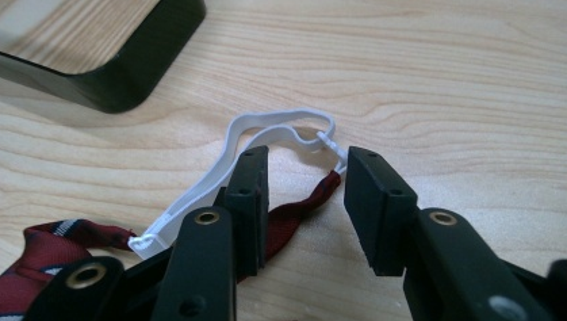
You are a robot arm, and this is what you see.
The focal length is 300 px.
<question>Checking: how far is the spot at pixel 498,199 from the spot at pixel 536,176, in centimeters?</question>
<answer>2 centimetres</answer>
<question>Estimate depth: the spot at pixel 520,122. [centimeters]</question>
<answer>13 centimetres</answer>
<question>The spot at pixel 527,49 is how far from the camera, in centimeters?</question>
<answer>15 centimetres</answer>
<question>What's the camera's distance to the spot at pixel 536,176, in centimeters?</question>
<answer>12 centimetres</answer>
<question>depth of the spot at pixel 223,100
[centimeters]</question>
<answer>15 centimetres</answer>
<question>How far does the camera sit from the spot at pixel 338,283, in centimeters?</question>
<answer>11 centimetres</answer>
